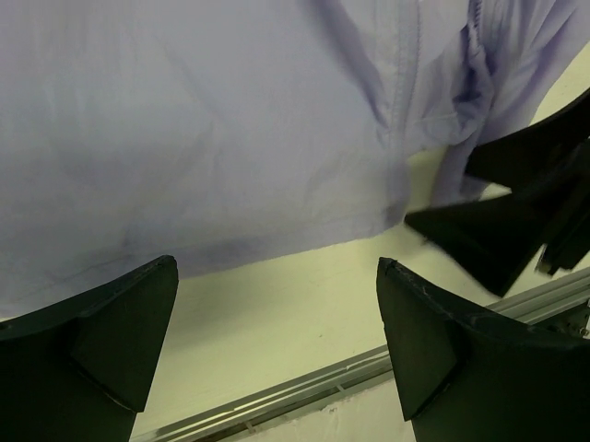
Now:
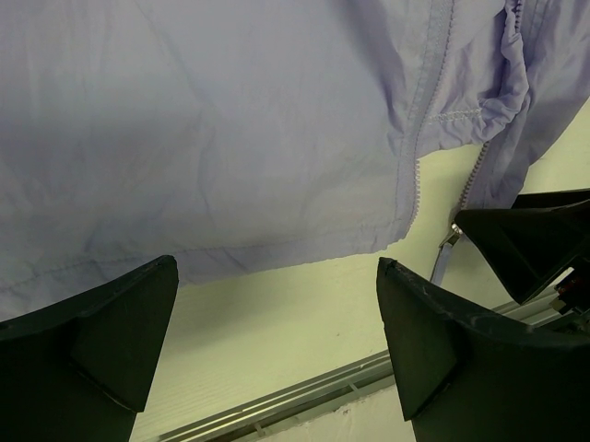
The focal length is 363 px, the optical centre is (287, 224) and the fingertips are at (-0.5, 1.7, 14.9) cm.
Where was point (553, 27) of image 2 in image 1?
[506, 42]
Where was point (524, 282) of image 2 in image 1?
[496, 279]
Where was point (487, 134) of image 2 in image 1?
[462, 135]
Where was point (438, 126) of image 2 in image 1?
[419, 131]
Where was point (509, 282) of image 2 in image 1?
[480, 278]
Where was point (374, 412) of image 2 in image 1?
[360, 410]
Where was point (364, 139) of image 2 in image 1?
[353, 138]
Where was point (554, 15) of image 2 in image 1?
[506, 32]
